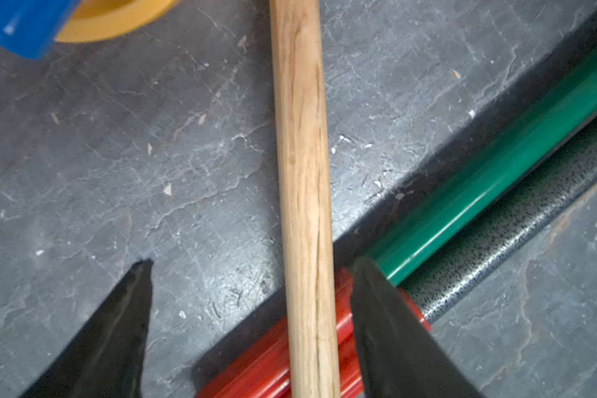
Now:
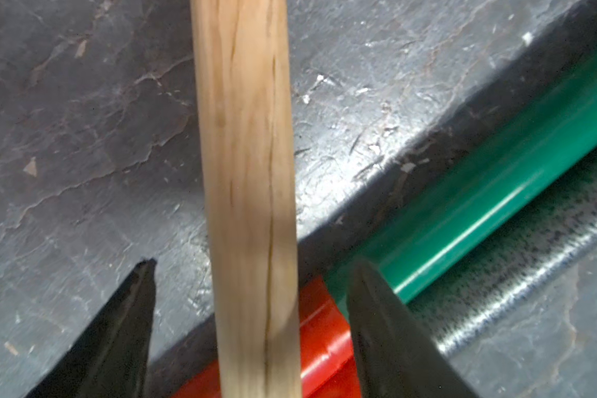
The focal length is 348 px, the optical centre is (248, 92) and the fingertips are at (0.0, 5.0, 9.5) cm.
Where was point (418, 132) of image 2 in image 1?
[405, 173]
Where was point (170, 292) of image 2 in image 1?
[245, 277]
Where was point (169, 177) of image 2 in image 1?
[249, 198]
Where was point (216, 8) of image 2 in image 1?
[291, 103]
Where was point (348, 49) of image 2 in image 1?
[358, 120]
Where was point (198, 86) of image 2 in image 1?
[279, 142]
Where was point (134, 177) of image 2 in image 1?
[228, 198]
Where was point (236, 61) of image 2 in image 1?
[301, 130]
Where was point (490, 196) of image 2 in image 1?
[449, 213]
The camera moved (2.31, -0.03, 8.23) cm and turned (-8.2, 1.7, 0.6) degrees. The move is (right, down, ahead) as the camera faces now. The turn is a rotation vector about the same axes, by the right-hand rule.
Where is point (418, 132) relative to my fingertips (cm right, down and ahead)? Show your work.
Match in image 1: (405, 173)
Lens distortion: small
Without the rotation = (405, 173) rotated by (8.2, -1.7, -0.6) degrees = (390, 120)
Disparity in x = 390 - 418 = -28 px
Pixels from centre = 390 - 248 = 142 px
Depth = (focal length × move right - pixels from centre × move ahead) / disparity = (348 × 2.31 - 142 × 8.23) / (-28) = (803.88 - 1168.66) / (-28) = -364.78 / (-28) = 13.0 cm
Right of the camera = (x - centre x) × depth / focal length = (418 - 248) × 13.0 / 348 = 6.4 cm
Down from the camera = (y - centre y) × depth / focal length = (132 - 92) × 13.0 / 348 = 1.5 cm
Offset = (right, down, depth) - fingertips = (6.4, 1.5, 13.0) - (0.0, 5.0, 9.5) = (6.4, -3.5, 3.5) cm
If I closed now, would that point be between the fingertips? no
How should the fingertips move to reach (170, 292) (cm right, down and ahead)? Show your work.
Match in image 1: (245, 277)
Lens distortion: small
Without the rotation = (245, 277) rotated by (8.2, -1.7, -0.6) degrees = (237, 217)
Disparity in y = 217 - 292 = -75 px
Pixels from centre = 217 - 92 = 125 px
Depth = (focal length × move down - pixels from centre × move ahead) / disparity = (348 × (-0.03) - 125 × 8.23) / (-75) = (-10.44 - 1028.75) / (-75) = -1039.19 / (-75) = 13.9 cm
Right of the camera ≈ -3.1 cm
Down from the camera ≈ 7.5 cm
Offset = (right, down, depth) - fingertips = (-3.1, 7.5, 13.9) - (0.0, 5.0, 9.5) = (-3.1, 2.5, 4.4) cm
If I closed now, would that point be between the fingertips? no
